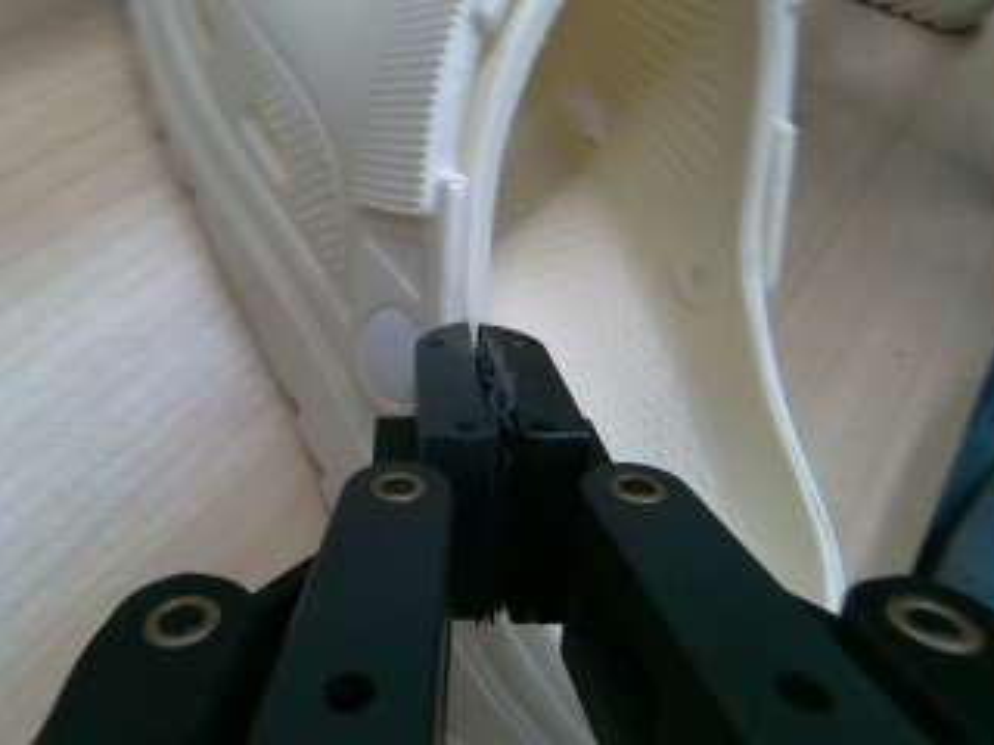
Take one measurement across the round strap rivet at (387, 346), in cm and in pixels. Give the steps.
Real span ≈ 1.8 cm
Edge pixels: (383, 397), (392, 305)
Span in the image = √((392 - 383)² + (397 - 305)²) = 92 px
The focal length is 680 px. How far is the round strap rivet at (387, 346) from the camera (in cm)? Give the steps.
Depth = focal length × real span / span in the image = 680 × 1.8 / 92 = 13.3 cm
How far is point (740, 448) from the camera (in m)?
0.184
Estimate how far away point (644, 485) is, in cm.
7.8
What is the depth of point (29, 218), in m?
0.152
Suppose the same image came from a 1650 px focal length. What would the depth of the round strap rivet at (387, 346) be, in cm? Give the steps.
Depth = focal length × real span / span in the image = 1650 × 1.8 / 92 = 32.3 cm
